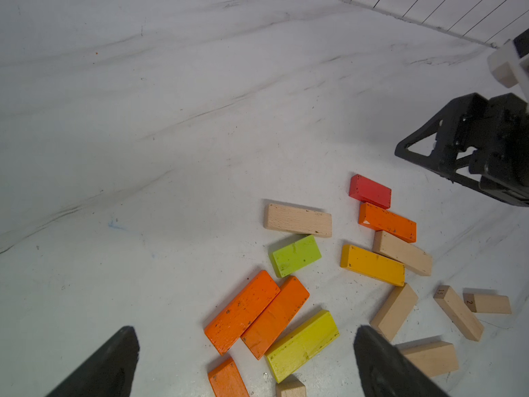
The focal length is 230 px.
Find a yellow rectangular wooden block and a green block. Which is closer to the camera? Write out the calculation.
Yellow rectangular wooden block: at (296, 347), depth ≈ 25.4 cm
Green block: at (300, 254), depth ≈ 28.1 cm
Compare the depths: 25.4 < 28.1
Closer to the camera: yellow rectangular wooden block
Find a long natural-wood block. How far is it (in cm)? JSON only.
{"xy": [446, 296], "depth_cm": 32.6}
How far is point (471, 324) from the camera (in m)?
0.328
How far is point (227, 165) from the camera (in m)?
0.295
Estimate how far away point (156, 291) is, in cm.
24.1
